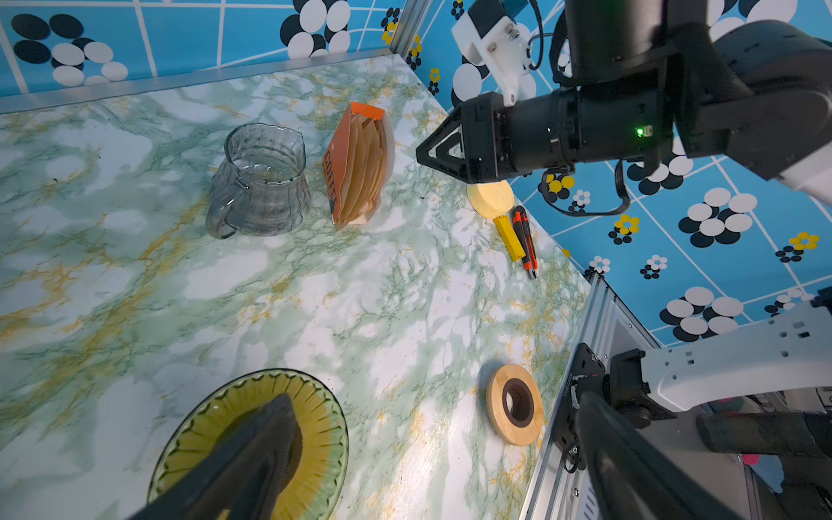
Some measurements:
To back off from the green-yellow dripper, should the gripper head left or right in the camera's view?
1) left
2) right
2
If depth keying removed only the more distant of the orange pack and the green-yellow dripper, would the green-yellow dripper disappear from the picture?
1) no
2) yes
1
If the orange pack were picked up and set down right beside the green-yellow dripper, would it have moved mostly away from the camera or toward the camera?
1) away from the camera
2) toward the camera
2
